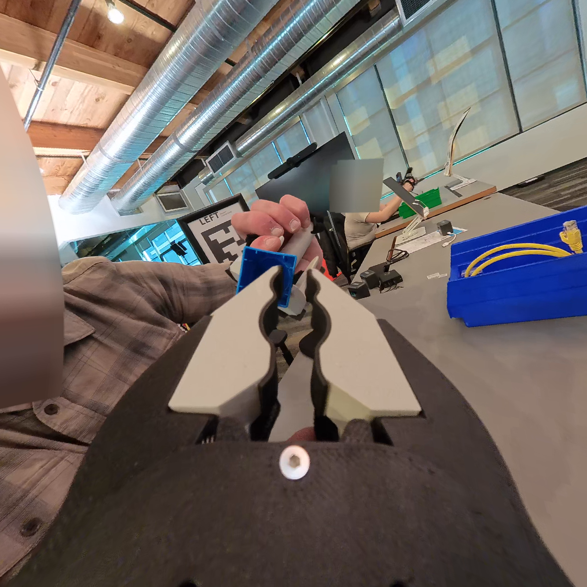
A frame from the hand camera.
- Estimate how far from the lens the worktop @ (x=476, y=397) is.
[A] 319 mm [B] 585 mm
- A
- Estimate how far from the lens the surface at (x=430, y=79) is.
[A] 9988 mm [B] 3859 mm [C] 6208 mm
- B
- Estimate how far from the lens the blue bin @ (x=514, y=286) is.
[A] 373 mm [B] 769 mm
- A
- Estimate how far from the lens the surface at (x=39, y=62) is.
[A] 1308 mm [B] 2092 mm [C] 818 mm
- B
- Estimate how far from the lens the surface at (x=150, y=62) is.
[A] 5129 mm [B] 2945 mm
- B
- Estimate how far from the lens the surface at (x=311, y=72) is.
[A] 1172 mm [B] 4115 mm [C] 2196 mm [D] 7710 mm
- B
